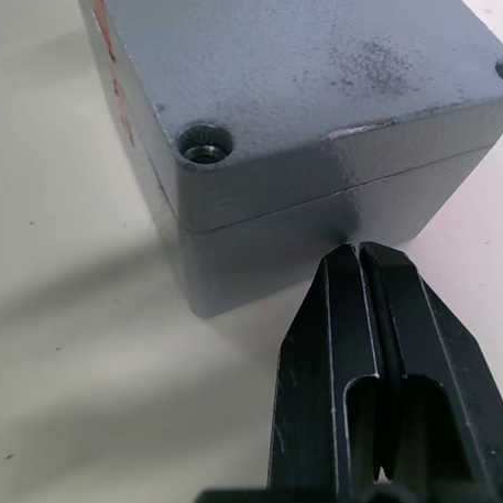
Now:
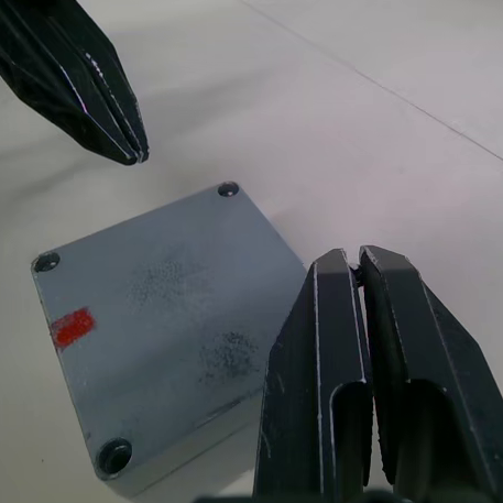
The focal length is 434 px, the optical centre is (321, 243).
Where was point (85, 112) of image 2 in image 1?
out of view
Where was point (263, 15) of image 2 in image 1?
out of view
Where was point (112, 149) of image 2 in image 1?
out of view
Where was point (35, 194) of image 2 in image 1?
out of view
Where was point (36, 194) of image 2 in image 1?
out of view
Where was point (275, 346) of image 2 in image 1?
on the gripper
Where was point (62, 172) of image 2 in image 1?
out of view
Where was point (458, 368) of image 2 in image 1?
on the gripper
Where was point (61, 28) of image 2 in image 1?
out of view
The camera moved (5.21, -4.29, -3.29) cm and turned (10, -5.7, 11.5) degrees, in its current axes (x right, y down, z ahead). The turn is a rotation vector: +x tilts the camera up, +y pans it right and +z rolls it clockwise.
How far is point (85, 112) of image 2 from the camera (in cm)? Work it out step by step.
Same point in image 1: out of view, so can't triangulate
Estimated depth ≈ 12.1 cm
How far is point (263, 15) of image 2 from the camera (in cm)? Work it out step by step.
Same point in image 1: out of view, so can't triangulate
Estimated depth ≈ 40.6 cm
